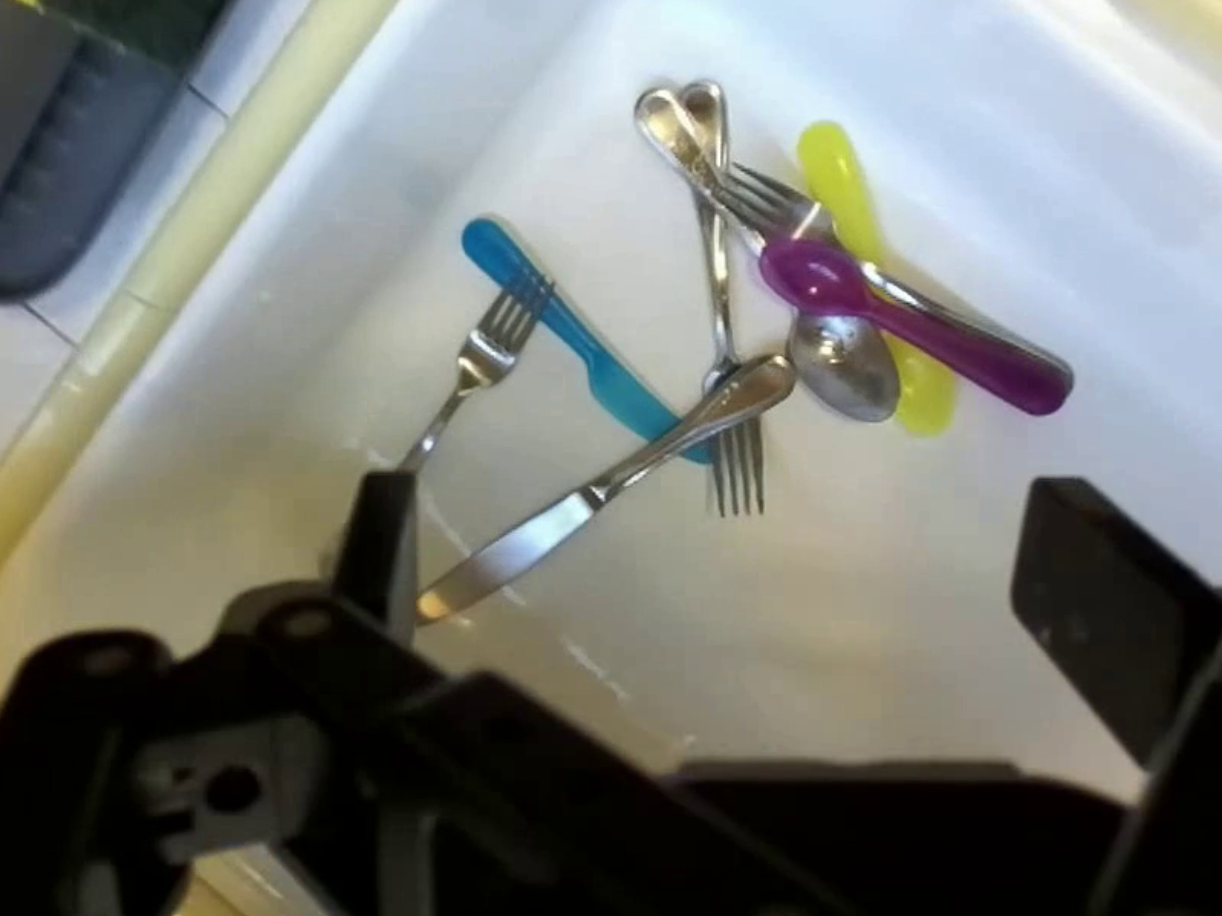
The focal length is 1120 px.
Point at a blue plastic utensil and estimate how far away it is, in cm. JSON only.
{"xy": [620, 390], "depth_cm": 57.4}
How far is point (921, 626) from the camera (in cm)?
56.6
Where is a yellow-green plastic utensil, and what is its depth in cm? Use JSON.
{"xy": [841, 182], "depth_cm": 53.4}
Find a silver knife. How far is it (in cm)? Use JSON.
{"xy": [589, 505], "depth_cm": 58.4}
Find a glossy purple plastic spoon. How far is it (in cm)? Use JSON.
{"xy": [926, 328], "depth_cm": 52.8}
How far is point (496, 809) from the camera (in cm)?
8.3
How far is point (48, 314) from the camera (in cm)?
45.4
